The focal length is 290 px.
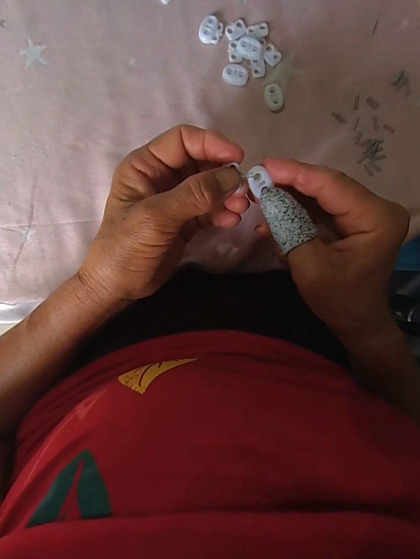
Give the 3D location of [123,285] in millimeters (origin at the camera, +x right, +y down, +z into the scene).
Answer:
(-56, 4, 186)

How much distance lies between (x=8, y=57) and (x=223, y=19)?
0.192m

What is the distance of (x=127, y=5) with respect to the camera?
0.252m

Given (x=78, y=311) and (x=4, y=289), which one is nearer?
(x=78, y=311)

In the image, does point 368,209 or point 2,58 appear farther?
point 2,58

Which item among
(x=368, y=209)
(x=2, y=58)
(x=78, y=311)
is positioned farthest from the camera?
(x=2, y=58)

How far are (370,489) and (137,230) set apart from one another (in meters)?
0.174

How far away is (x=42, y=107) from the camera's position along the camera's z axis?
0.251m

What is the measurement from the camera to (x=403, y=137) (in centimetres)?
25.7

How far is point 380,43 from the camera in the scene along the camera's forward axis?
0.258m

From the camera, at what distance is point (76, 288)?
7.44 inches

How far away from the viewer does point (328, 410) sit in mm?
170

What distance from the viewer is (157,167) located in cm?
18.4

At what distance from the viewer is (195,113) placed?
25.6cm

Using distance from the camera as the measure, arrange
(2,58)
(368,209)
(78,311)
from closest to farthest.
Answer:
(368,209) < (78,311) < (2,58)

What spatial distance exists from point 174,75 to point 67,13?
0.349 ft

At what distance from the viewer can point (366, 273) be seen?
17.1 centimetres

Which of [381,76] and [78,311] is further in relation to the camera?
[381,76]

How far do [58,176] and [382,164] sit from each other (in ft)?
0.955

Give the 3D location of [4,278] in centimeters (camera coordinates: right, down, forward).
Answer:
(-18.6, -0.1, 25.8)

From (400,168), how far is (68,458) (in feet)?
1.066

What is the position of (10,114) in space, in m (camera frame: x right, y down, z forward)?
(-0.176, -0.146, 0.252)

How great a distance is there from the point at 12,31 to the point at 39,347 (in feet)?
0.898
